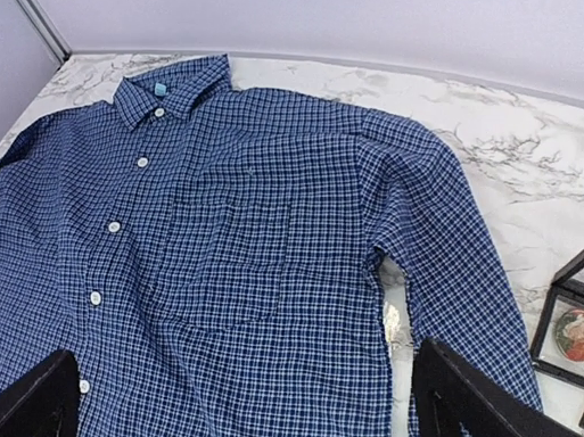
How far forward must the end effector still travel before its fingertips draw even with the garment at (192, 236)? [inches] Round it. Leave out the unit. 10
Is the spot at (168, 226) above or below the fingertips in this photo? above
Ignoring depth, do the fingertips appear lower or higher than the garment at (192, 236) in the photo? lower
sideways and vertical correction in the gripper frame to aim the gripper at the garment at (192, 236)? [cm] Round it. 5 left, then 13 down
